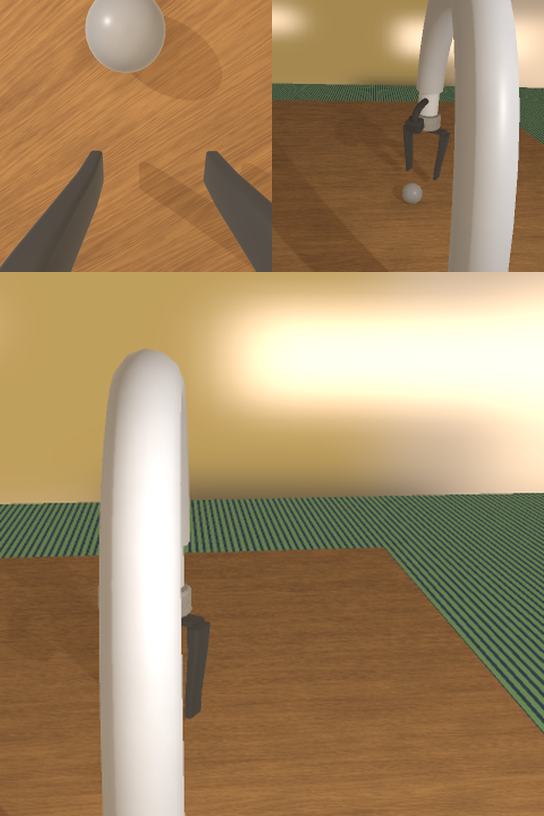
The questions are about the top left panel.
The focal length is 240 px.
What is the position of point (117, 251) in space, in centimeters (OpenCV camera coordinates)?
(-1.6, 10.1, 21.2)

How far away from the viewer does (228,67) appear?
157 millimetres

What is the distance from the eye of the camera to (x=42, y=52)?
152 millimetres

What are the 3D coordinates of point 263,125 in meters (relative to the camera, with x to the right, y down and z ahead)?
(0.093, -0.008, 0.172)

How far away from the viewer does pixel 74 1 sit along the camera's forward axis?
0.466 ft

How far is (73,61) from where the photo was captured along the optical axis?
0.154 meters

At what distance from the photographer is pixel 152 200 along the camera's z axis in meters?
0.194

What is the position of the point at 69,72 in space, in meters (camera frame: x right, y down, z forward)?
(-0.044, -0.042, 0.157)

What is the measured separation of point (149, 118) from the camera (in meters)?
0.169

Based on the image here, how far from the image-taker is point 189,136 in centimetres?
17.4

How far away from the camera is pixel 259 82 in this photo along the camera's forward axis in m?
0.161

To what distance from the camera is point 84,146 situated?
6.92 inches
